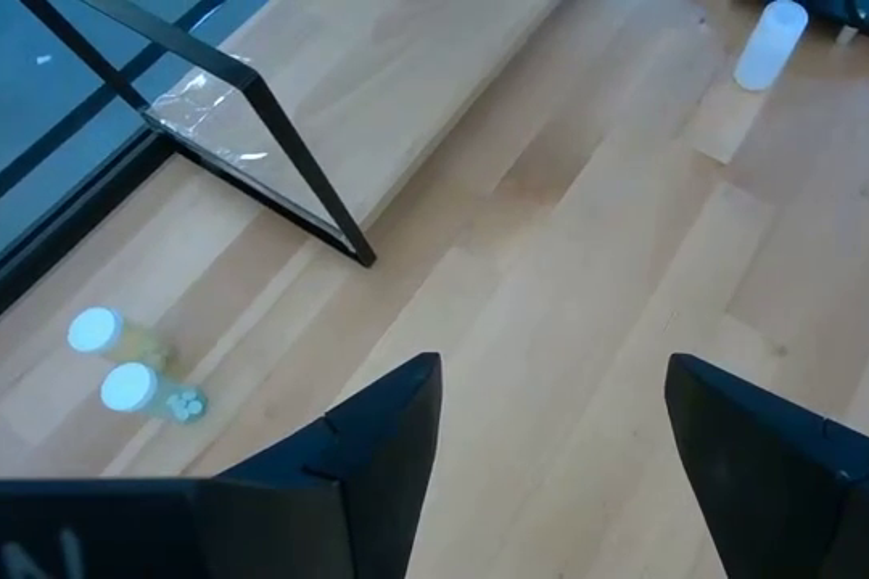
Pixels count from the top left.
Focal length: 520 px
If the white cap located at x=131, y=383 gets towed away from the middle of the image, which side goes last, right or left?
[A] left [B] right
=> B
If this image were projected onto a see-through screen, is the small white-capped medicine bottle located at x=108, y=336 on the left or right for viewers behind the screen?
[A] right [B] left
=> A
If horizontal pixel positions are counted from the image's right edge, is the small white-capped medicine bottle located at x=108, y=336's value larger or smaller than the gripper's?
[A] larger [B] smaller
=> A
